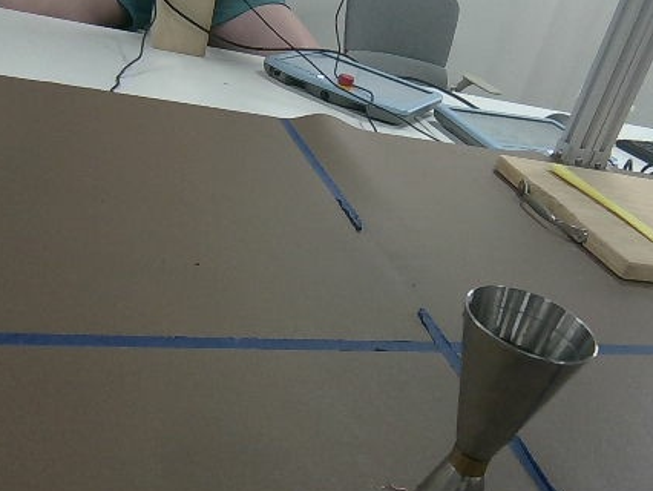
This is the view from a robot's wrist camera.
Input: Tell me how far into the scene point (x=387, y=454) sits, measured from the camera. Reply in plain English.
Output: From the lens, point (x=387, y=454) is about 34.5 cm away.
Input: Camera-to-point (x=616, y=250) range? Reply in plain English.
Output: Seen from the camera, point (x=616, y=250) lies at a depth of 62.4 cm.
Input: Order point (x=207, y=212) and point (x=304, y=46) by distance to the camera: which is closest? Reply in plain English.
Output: Of point (x=207, y=212) and point (x=304, y=46), the lower depth value goes to point (x=207, y=212).
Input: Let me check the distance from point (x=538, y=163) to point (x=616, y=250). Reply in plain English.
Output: As the crow flies, point (x=538, y=163) to point (x=616, y=250) is 20.8 cm.
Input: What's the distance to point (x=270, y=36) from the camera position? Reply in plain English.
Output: Seen from the camera, point (x=270, y=36) lies at a depth of 152.7 cm.
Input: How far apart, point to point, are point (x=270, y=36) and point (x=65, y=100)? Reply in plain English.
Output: A string stretched from point (x=270, y=36) to point (x=65, y=100) would measure 94.0 cm.
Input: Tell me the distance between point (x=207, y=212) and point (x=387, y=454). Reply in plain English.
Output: The Euclidean distance from point (x=207, y=212) to point (x=387, y=454) measures 25.0 cm.
